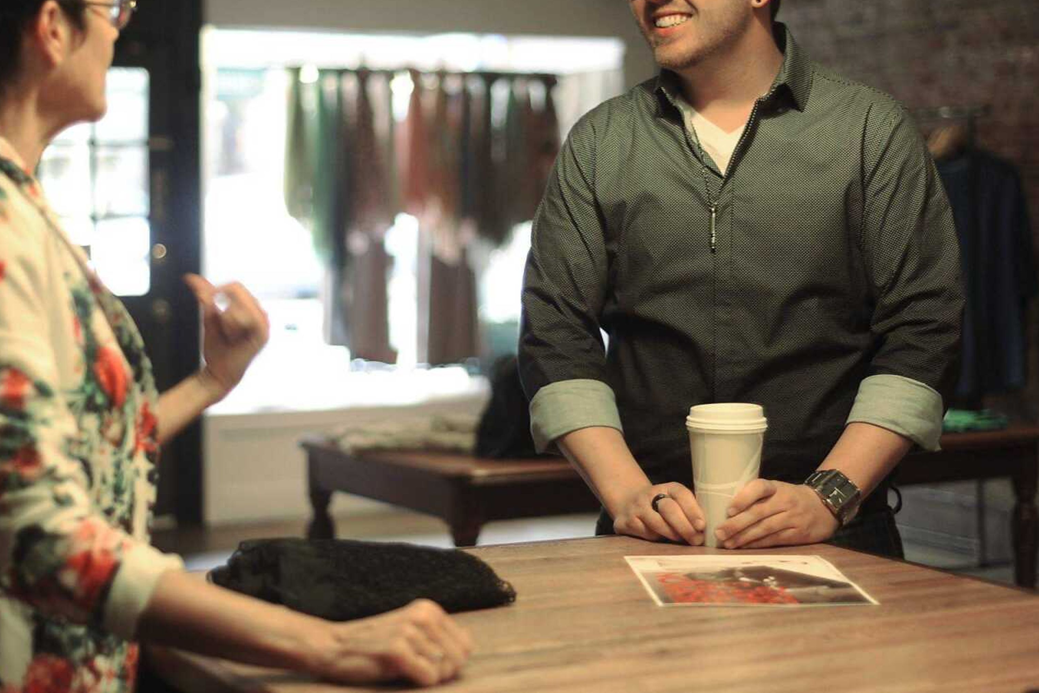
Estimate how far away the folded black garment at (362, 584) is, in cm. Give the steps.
Edges: (208, 574), (512, 586)
Real size ≈ 32.2 cm
Apparent size = √((512 − 208)² + (586 − 574)²) = 304 px
Focal length ≈ 1530 px
Depth = focal length × real size ÷ apparent size = 1530 × 32.2 ÷ 304 = 162.1 cm
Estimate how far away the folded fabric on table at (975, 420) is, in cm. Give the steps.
Edges: (943, 421), (1007, 422)
Real size ≈ 23.2 cm
Apparent size = √((1007 − 943)² + (422 − 421)²) = 64 px
Depth = focal length × real size ÷ apparent size = 1530 × 23.2 ÷ 64 = 554.6 cm
